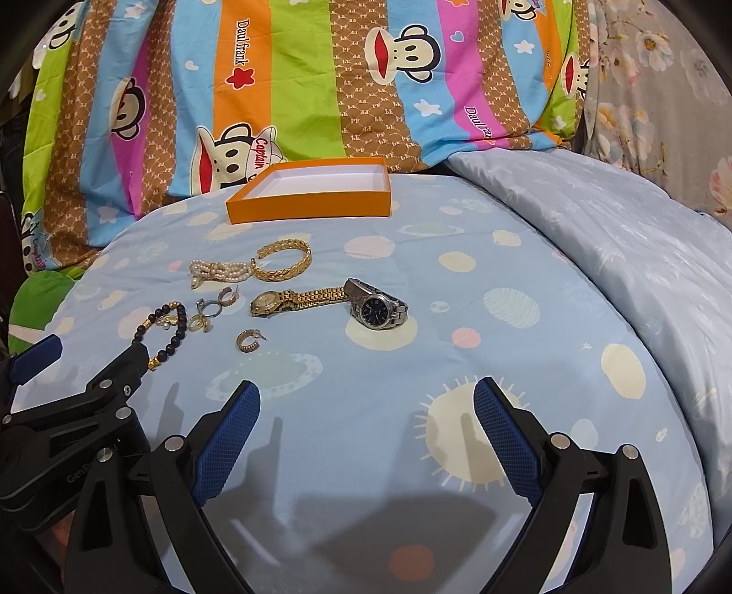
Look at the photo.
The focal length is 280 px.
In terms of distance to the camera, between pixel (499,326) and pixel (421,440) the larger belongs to pixel (499,326).
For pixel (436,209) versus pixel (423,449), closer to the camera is pixel (423,449).
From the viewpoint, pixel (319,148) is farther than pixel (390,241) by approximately 0.230 meters.
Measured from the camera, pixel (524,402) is 0.141 meters away.
